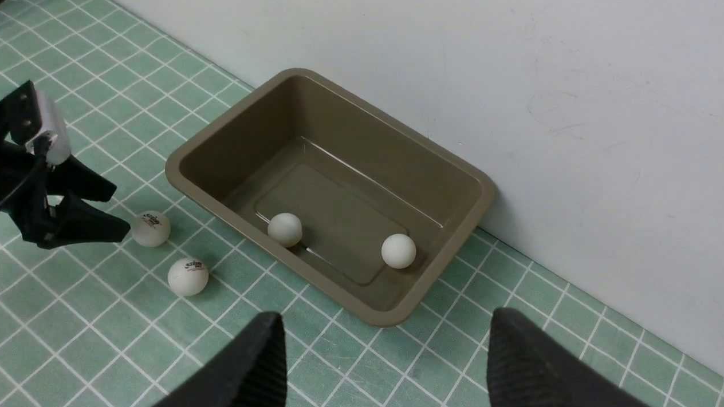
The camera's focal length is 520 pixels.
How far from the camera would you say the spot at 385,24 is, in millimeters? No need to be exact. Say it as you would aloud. five hundred thirty-seven millimetres
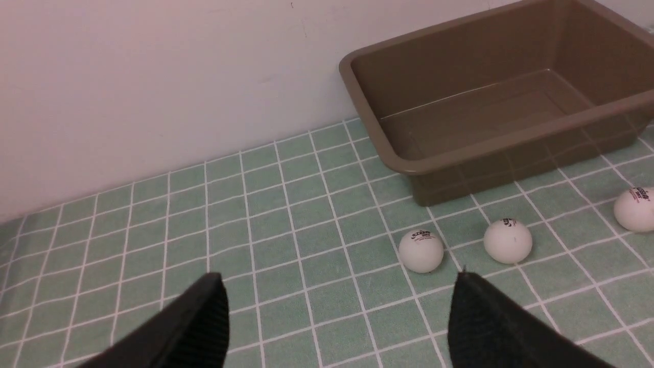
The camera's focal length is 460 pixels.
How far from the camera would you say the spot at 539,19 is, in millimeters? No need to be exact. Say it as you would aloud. five hundred sixty-six millimetres
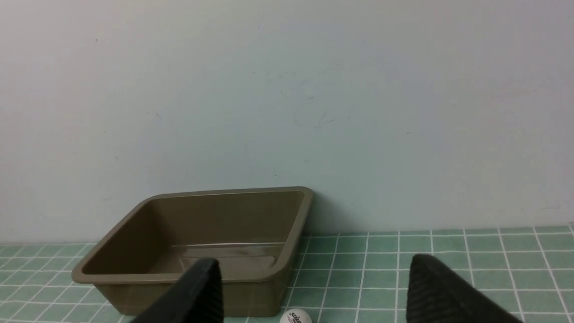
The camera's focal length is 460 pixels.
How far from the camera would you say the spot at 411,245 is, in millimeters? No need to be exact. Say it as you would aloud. six hundred seventy-nine millimetres
